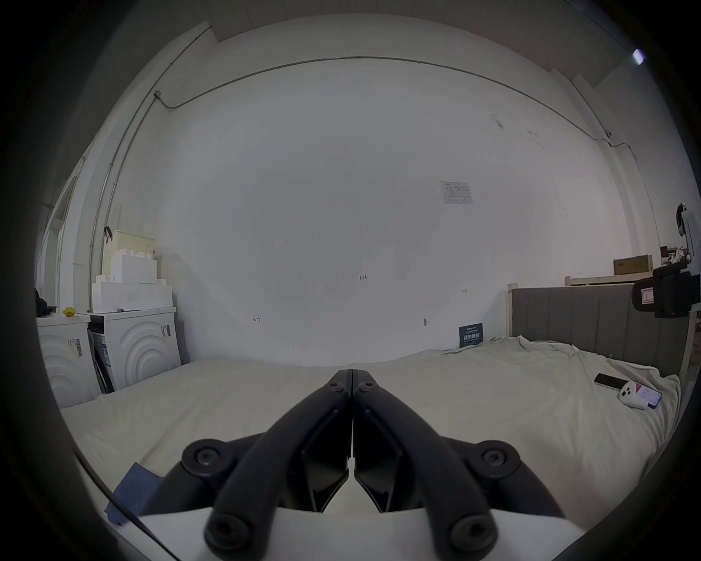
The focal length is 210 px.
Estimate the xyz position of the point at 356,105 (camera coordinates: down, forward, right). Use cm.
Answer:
(-133.3, 120.3, 4.1)

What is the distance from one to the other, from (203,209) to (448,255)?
1682 mm

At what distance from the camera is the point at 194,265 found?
1.159 metres

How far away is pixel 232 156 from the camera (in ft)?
3.899

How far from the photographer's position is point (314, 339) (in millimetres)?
1131

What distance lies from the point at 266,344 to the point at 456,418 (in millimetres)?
1050

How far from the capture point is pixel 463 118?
3.964ft

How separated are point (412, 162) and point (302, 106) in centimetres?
96.7

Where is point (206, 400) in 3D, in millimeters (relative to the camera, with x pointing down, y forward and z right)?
(444, 562, -540)

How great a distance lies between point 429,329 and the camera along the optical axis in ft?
3.724

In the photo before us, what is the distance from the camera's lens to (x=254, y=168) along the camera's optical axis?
1.184m

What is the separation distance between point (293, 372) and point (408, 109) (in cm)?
195.5

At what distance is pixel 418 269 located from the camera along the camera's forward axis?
3.788 feet

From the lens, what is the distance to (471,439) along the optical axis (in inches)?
13.74

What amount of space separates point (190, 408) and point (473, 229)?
5.588 ft

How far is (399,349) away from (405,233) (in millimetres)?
672

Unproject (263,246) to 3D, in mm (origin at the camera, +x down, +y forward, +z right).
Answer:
(-210, 1162, -526)

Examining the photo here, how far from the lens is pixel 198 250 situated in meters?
1.163
